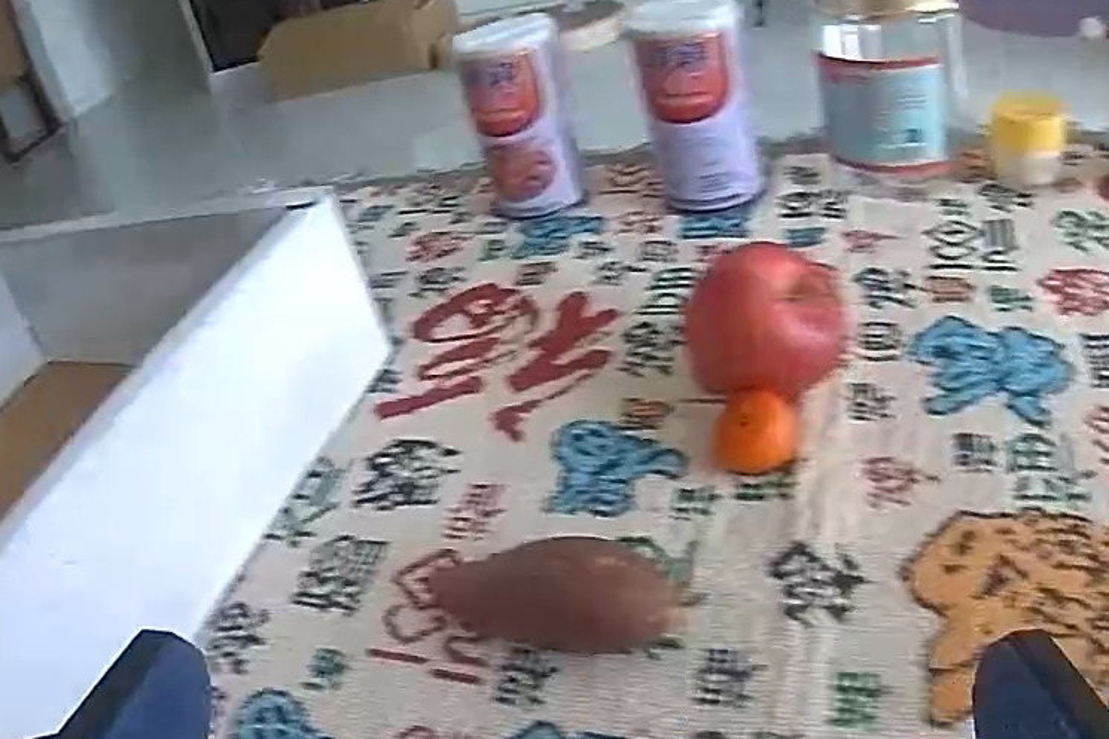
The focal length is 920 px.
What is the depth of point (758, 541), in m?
0.327
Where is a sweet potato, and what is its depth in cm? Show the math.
Location: (575, 596)
Edge pixels: (553, 537), (553, 649)
Apparent size = 649 − 537 = 112 px
Physical size ≈ 3.8 cm
Distance = focal length × physical size / apparent size = 920 × 3.8 / 112 = 31.2 cm
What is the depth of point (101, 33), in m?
3.935
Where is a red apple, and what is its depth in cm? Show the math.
Location: (765, 314)
Edge pixels: (685, 320), (847, 320)
Apparent size = 847 − 685 = 162 px
Physical size ≈ 6.6 cm
Distance = focal length × physical size / apparent size = 920 × 6.6 / 162 = 37.5 cm
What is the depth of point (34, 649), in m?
0.267
